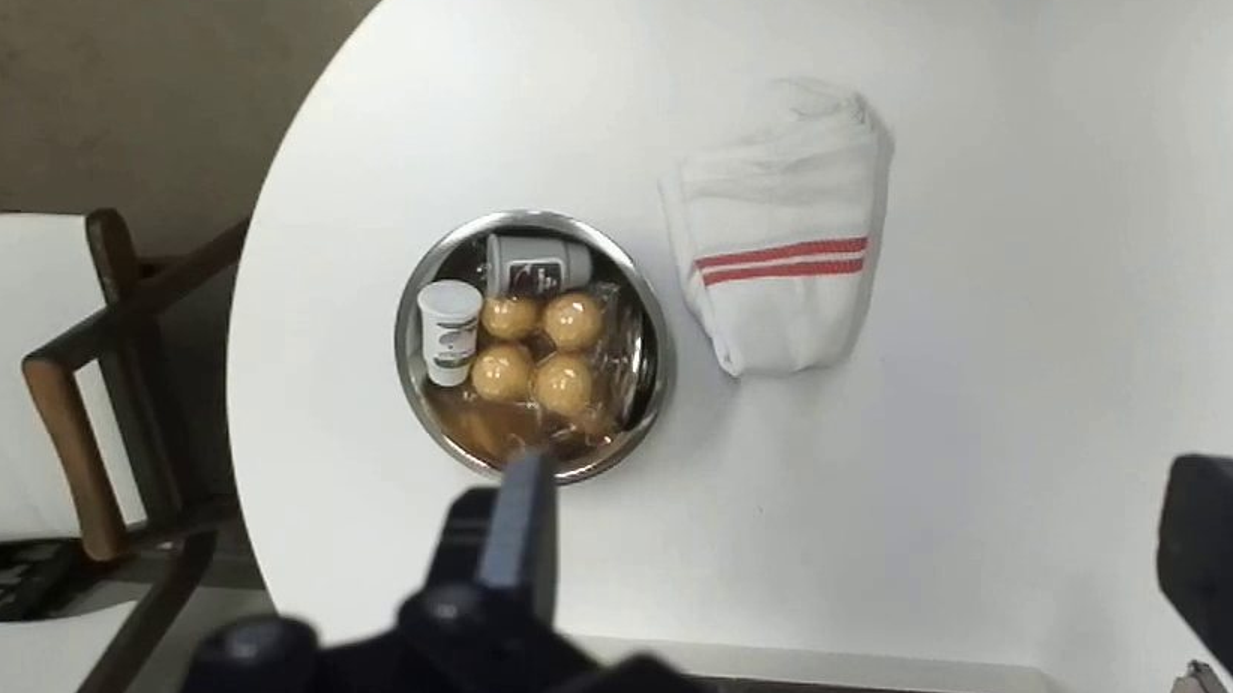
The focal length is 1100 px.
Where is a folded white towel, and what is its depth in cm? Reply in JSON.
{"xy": [785, 194], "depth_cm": 81.3}
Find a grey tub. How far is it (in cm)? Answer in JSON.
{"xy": [537, 264], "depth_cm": 80.8}
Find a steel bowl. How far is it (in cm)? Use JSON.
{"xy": [404, 353], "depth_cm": 84.3}
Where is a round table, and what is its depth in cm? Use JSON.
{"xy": [1110, 282], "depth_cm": 82.9}
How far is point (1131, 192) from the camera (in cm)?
80.9
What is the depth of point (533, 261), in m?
0.81
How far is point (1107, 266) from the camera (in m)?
0.83
